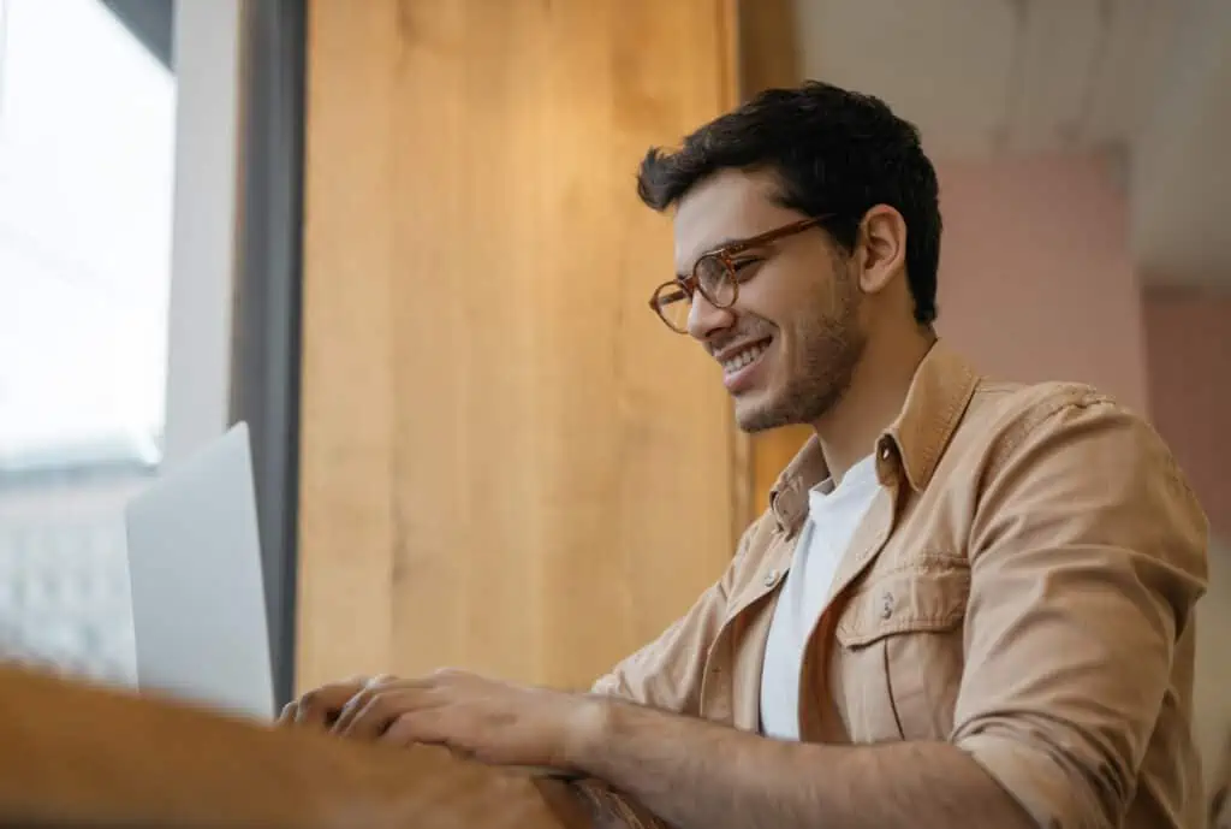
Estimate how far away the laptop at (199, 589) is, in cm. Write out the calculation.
Edge pixels: (240, 421), (266, 721)
Physical size: about 21.1 cm
Size in pixels = sqrt((266 - 240)^2 + (721 - 421)^2) = 301 px
Focal length: about 1190 px
Depth = focal length * physical size / size in pixels = 1190 * 21.1 / 301 = 83.4 cm
